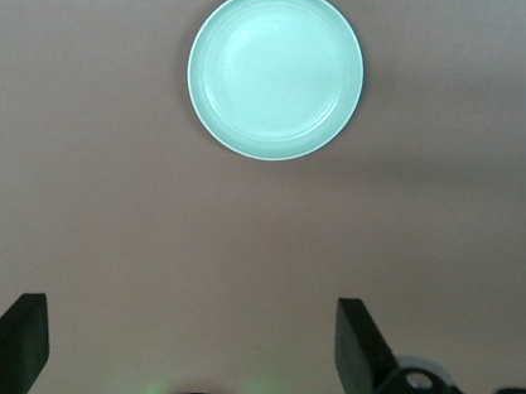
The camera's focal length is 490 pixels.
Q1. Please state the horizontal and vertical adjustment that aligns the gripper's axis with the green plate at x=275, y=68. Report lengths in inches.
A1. 2.7 inches to the right / 4.1 inches up.

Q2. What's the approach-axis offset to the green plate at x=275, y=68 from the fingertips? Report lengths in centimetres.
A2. 42.4 centimetres.

